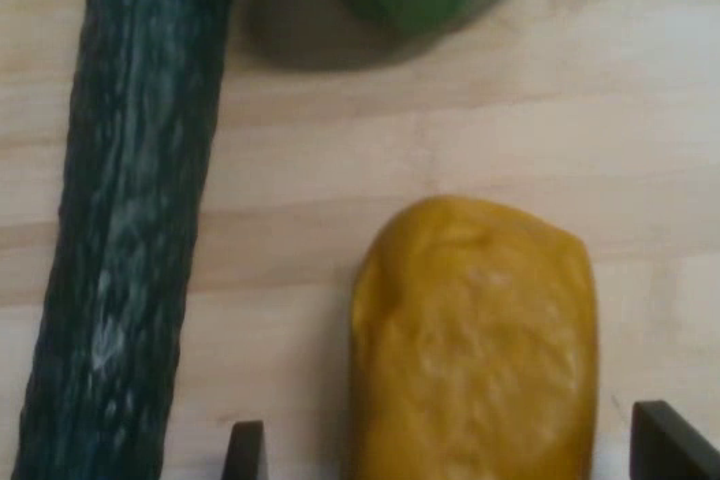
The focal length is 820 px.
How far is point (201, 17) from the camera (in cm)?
20.0
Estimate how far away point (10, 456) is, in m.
0.216
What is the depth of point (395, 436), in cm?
15.8
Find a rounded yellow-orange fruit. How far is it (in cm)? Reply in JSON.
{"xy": [474, 313], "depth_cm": 16.1}
